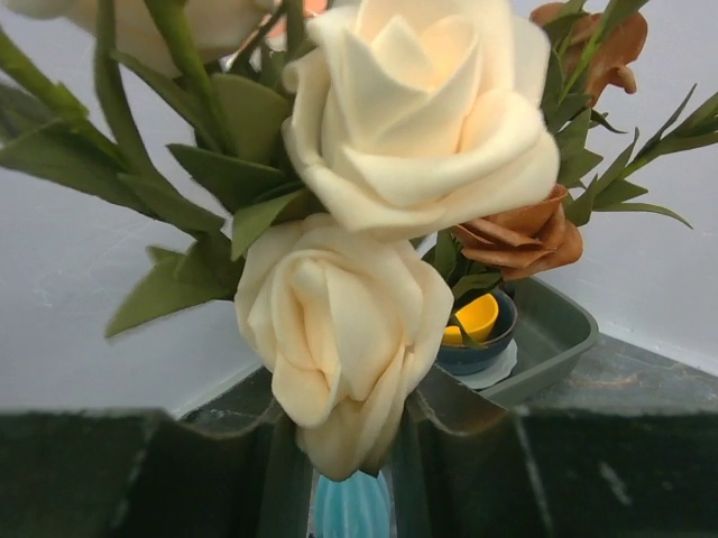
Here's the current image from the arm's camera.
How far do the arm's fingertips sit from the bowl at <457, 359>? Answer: roughly 34.2 centimetres
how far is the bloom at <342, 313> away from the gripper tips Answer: Distance is 6.4 centimetres.
